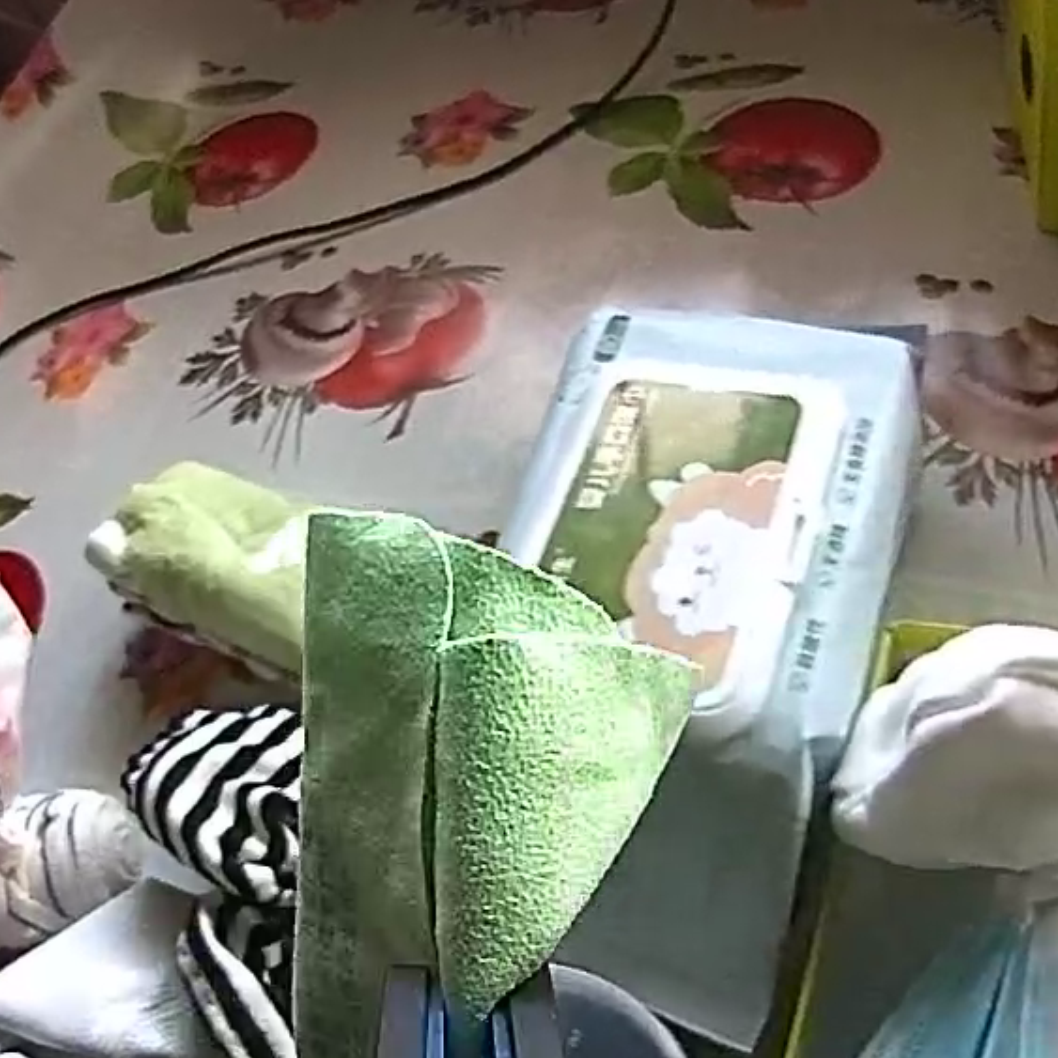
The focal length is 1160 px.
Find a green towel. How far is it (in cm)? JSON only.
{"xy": [194, 545], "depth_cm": 32.8}
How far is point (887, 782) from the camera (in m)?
0.204
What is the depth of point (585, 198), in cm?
40.7
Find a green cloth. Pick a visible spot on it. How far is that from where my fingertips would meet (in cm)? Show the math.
Where the fingertips would meet: pixel (459, 1016), depth ≈ 12.9 cm
Green cloth: pixel (487, 739), depth ≈ 11.4 cm
Ahead = object depth - fingertip depth = 11.4 - 12.9 = -1.5 cm
Right of the fingertips ≈ 0.3 cm
Down from the fingertips ≈ -3.2 cm
Total distance = sqrt(ahead^2 + right^2 + down^2) = sqrt((-1.5)^2 + 0.3^2 + (-3.2)^2) = 3.5 cm
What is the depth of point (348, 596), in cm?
12.8
